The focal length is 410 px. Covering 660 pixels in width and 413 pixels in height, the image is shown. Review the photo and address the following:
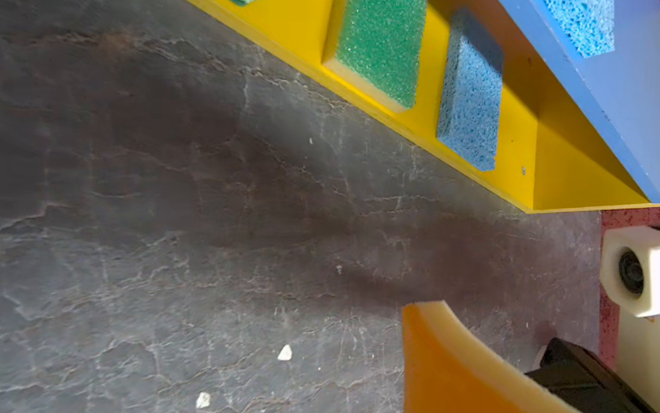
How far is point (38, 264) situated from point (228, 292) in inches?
3.08

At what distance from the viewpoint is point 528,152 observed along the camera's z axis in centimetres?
44.8

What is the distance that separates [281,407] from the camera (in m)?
0.244

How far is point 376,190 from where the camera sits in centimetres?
30.3

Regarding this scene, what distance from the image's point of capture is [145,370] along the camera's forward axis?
20.5cm

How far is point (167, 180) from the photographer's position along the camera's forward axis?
0.216 metres

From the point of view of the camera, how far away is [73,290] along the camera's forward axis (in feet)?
0.626

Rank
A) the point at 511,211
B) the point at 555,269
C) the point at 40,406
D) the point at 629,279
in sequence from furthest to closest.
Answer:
the point at 555,269, the point at 511,211, the point at 40,406, the point at 629,279

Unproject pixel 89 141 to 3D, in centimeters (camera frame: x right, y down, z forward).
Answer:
(-10.0, -2.6, 19.8)

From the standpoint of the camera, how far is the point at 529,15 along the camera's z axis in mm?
179

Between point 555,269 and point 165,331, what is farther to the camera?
point 555,269

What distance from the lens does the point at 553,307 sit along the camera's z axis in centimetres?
49.9

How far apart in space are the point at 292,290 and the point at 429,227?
14.1 cm

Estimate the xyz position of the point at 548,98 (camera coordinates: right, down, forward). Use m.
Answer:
(0.262, -0.122, 0.462)

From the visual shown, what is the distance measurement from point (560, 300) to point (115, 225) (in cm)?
52.3

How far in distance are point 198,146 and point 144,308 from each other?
0.076 meters

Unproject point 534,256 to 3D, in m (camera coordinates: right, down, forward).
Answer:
(0.248, 0.057, 0.470)

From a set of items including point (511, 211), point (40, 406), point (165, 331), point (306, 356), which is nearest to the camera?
point (40, 406)

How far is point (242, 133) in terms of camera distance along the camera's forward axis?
0.241 metres

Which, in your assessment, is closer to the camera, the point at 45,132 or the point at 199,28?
the point at 45,132

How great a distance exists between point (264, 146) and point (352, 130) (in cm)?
7.0

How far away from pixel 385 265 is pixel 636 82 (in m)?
0.238

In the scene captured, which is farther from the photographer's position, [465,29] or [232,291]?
[465,29]
